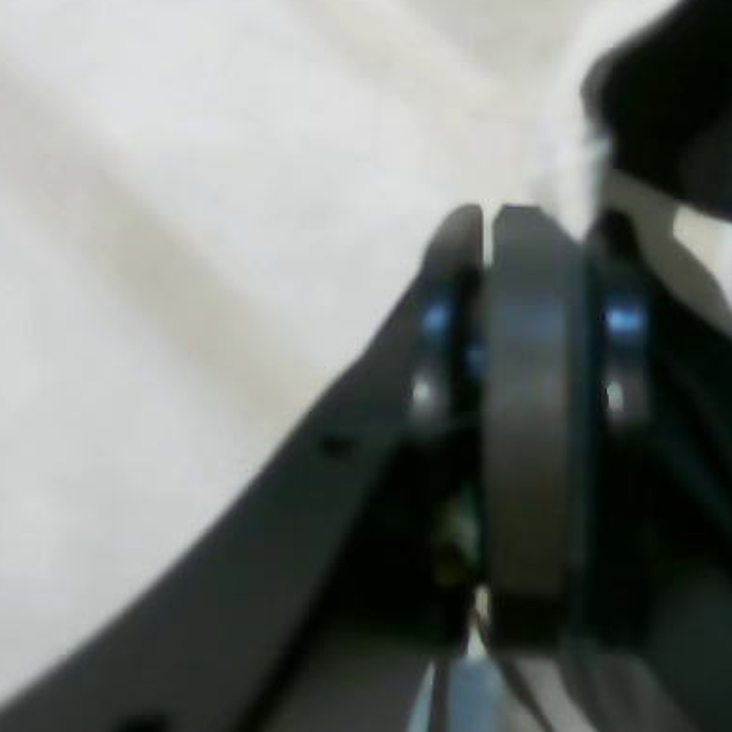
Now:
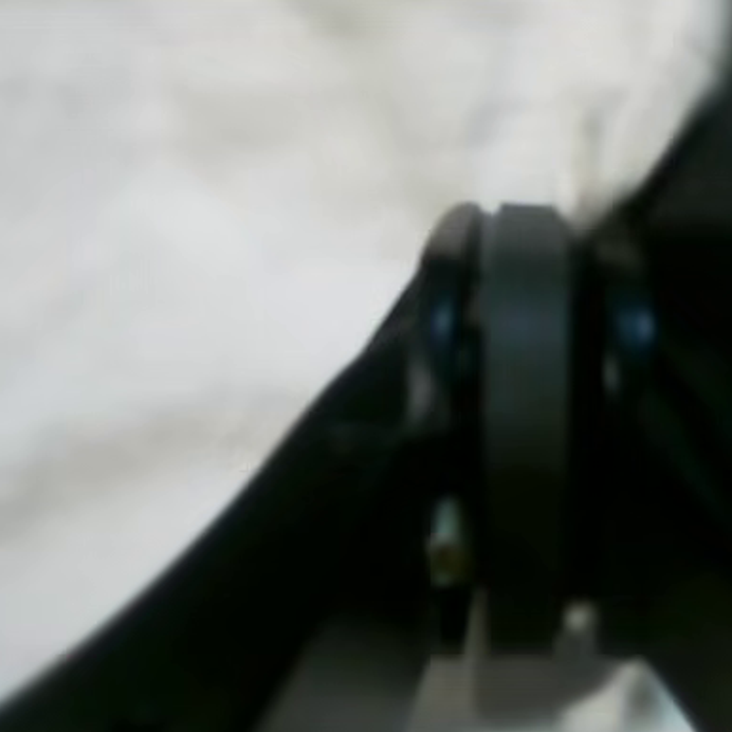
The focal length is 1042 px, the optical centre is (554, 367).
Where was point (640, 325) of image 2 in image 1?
on the gripper
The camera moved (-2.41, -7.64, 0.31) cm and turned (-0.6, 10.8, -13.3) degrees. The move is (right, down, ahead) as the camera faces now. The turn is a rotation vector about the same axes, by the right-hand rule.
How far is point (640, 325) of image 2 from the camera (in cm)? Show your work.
In image 1: it moves with the camera, so can't triangulate
Estimated depth ≈ 9.4 cm
